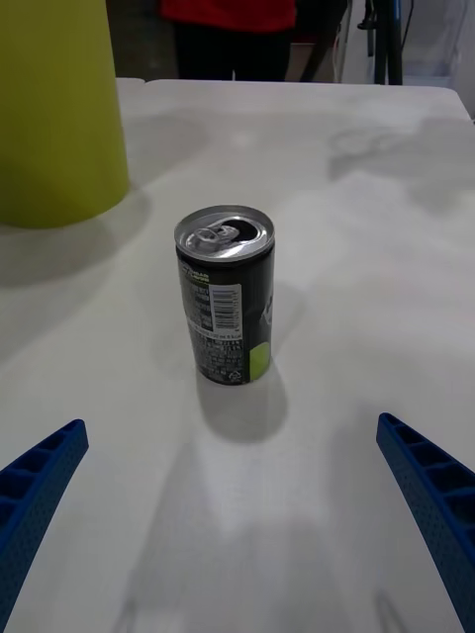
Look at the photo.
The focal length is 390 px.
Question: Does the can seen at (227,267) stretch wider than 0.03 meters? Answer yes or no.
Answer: yes

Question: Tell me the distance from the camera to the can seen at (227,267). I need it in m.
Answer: 0.187 meters

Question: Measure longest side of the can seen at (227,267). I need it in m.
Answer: 0.110 meters

